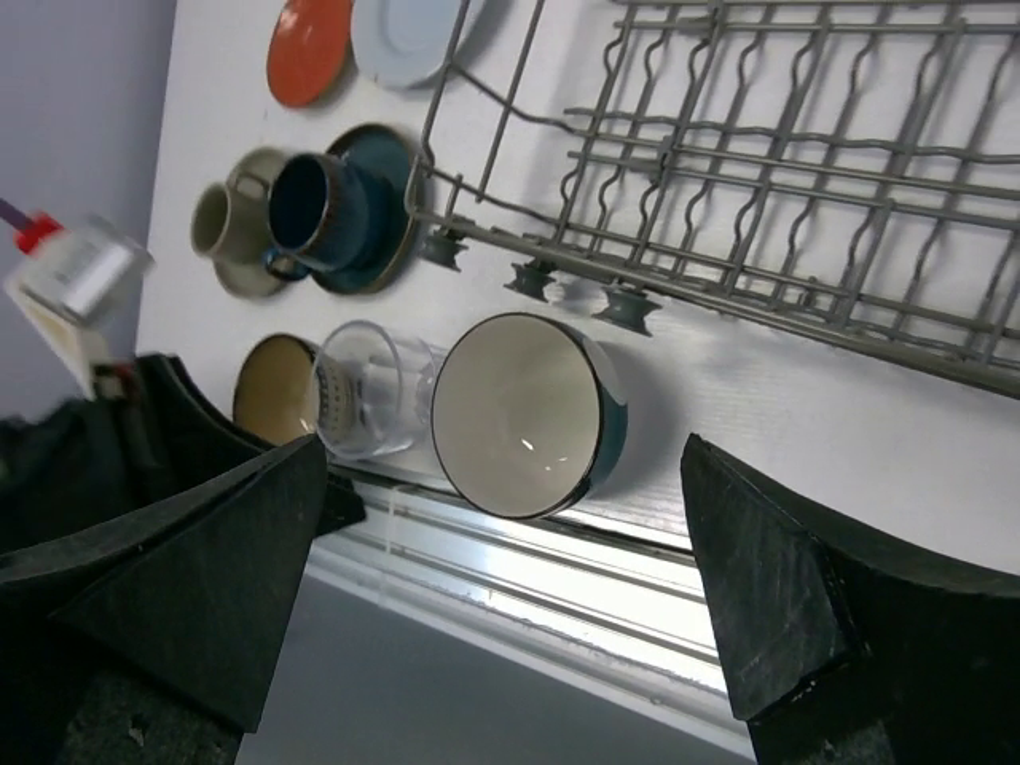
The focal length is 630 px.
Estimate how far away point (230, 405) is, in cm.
60.9
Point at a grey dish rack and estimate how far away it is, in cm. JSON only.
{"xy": [921, 298], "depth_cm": 28.6}
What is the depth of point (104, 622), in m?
0.073
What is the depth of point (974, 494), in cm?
27.3
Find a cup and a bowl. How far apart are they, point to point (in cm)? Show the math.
Cup: at (327, 203), depth ~ 43.6 cm
Bowl: at (529, 402), depth ~ 37.9 cm
Difference across the image ~ 19.6 cm
Depth difference = 43.6 - 37.9 = 5.7 cm
Distance = sqrt(difference across the image**2 + depth difference**2) = sqrt(19.6**2 + 5.7**2) = 20.4 cm
